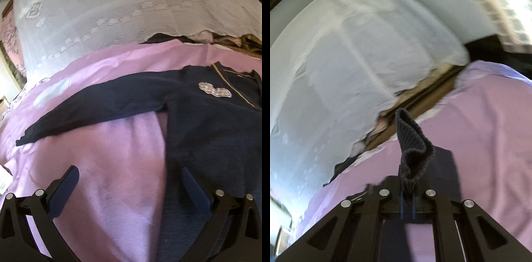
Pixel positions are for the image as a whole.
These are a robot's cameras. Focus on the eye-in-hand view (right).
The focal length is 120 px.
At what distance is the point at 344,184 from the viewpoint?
1.609 feet

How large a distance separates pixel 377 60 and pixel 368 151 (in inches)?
16.31

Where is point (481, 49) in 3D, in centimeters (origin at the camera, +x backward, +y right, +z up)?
(-43.0, 39.8, 42.0)

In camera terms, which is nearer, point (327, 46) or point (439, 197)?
point (439, 197)

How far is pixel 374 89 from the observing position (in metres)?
0.488

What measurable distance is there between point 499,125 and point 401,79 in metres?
0.416

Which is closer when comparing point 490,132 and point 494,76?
point 490,132

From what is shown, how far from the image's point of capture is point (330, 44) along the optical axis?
41.0 centimetres

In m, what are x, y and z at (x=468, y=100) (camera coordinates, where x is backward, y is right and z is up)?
(-0.314, 0.192, 0.090)

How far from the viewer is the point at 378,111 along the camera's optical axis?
54.0 cm

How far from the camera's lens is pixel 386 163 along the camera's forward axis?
15.05 inches

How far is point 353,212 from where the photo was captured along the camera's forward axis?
0.200 feet

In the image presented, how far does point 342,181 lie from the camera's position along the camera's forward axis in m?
0.523

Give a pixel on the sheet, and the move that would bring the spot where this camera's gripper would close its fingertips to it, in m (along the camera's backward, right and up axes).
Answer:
(507, 153), offset (-0.031, 0.181, 0.004)

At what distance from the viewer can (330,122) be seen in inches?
22.21

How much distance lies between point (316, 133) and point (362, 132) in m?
0.293

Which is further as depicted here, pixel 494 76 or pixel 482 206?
pixel 494 76

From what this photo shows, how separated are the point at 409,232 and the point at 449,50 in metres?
0.705
